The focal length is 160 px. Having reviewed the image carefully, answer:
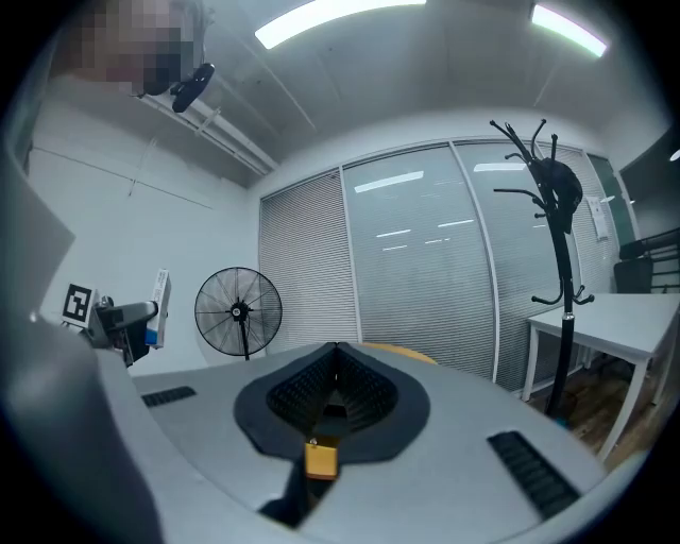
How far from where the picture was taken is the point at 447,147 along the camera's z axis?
111.4 cm

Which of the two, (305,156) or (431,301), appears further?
(305,156)

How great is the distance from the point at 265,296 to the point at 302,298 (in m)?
0.345

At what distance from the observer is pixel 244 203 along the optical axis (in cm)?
190.1

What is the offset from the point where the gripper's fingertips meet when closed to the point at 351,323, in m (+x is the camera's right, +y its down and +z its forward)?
(0.112, 0.419, 1.205)

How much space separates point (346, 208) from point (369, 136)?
2.853 feet

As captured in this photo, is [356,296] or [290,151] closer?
[356,296]

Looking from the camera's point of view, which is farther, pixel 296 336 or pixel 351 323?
pixel 296 336

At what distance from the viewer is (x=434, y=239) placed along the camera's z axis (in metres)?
1.134

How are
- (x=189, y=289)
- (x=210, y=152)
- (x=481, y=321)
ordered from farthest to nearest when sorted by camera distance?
(x=210, y=152), (x=189, y=289), (x=481, y=321)

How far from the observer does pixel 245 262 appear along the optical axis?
1763 millimetres

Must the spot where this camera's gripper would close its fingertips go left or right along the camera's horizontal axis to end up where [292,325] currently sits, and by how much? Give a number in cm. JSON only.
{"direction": "left", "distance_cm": 45.1}

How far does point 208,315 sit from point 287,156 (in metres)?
1.975

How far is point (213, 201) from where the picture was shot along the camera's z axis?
1.498 metres

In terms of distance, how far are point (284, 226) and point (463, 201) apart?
172.1cm

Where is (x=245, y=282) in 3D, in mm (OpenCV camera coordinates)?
(-825, 127, 1310)

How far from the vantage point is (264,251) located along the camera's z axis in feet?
5.687

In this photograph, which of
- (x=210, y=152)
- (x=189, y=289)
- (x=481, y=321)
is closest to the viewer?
(x=481, y=321)

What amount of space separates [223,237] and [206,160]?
1026 millimetres

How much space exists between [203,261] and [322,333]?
138.2 centimetres

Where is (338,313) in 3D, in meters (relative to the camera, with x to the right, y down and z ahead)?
(-0.003, 0.401, 1.358)

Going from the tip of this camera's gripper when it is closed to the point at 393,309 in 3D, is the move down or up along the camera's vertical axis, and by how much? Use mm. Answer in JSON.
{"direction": "down", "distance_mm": 276}

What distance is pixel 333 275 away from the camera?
140.8 cm

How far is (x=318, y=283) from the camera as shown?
1.454m

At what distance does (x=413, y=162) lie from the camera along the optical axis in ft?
4.025

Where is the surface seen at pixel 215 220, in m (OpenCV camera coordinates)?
(-1.391, -0.534, 1.508)

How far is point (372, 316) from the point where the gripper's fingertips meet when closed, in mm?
1224
